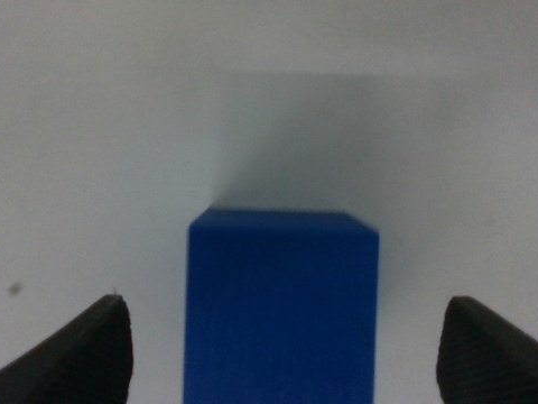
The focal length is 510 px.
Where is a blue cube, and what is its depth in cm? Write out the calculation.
Location: (283, 303)
Endpoints: (185, 305), (375, 311)
Size in the image = sqrt((375 - 185)^2 + (311 - 305)^2) = 190 px
Actual size ≈ 4.7 cm
Distance = focal length * actual size / size in the image = 510 * 4.7 / 190 = 12.6 cm
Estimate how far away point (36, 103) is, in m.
0.171
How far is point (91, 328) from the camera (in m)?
0.098
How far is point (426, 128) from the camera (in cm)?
17.2
